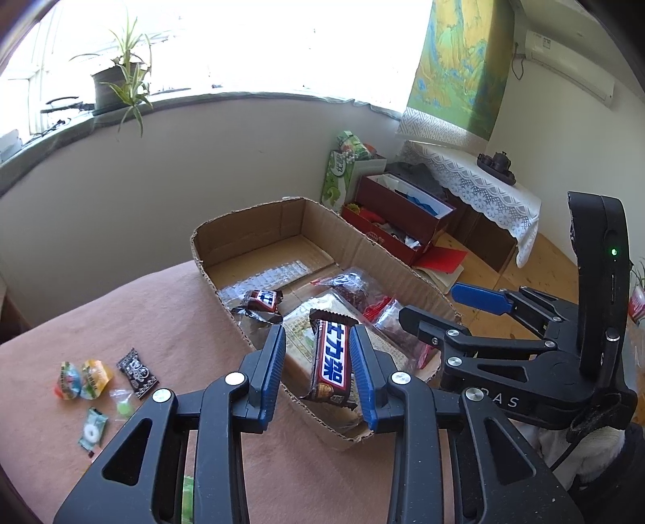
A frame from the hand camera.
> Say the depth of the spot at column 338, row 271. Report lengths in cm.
31.8 cm.
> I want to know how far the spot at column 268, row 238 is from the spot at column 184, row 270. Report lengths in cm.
12.1 cm.
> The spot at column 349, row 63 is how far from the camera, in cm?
65.1 cm.
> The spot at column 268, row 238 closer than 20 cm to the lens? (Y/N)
N.
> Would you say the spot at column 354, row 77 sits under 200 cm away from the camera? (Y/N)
Y.
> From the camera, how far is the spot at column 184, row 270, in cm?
28.1 cm.
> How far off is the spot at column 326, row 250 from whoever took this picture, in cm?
33.6 cm.
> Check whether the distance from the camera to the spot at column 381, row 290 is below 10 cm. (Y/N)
N.
